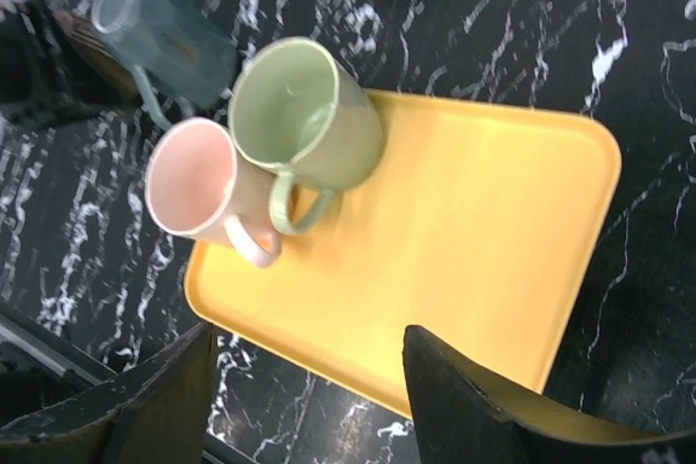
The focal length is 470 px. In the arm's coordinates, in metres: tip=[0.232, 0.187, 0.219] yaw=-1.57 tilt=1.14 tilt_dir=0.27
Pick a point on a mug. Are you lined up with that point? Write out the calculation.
Mug: at (305, 123)
Where the gripper would land if it went straight down: (461, 352)
Gap right in the picture: about -0.102 m
Gap up in the picture: about 0.182 m
Picture right, in the arm's axes = (cos(yaw), sin(yaw)) = (cos(-1.57), sin(-1.57)) = (0.001, -1.000)
Picture up, in the arm's axes = (-sin(yaw), cos(yaw)) = (1.000, 0.001)
Move = gap right * picture right + gap up * picture up = -0.102 * (0.001, -1.000) + 0.182 * (1.000, 0.001) = (0.182, 0.102) m
New position = tip + move = (0.232, 0.187) + (0.182, 0.102) = (0.414, 0.289) m
Length of the move = sqrt(0.182^2 + 0.102^2) = 0.209 m
Lined up (within 0.02 m)? 0.209 >= 0.02, so no
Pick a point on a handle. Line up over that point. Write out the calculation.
Handle: at (243, 242)
Where the gripper would land if it went straight down: (461, 352)
Gap right in the picture: about -0.121 m
Gap up in the picture: about 0.075 m
Picture right, in the arm's axes = (cos(yaw), sin(yaw)) = (cos(-1.57), sin(-1.57)) = (0.001, -1.000)
Picture up, in the arm's axes = (-sin(yaw), cos(yaw)) = (1.000, 0.001)
Move = gap right * picture right + gap up * picture up = -0.121 * (0.001, -1.000) + 0.075 * (1.000, 0.001) = (0.075, 0.121) m
New position = tip + move = (0.232, 0.187) + (0.075, 0.121) = (0.307, 0.308) m
Length of the move = sqrt(0.075^2 + 0.121^2) = 0.142 m
Lined up to begin with (within 0.02 m)? 0.142 >= 0.02, so no
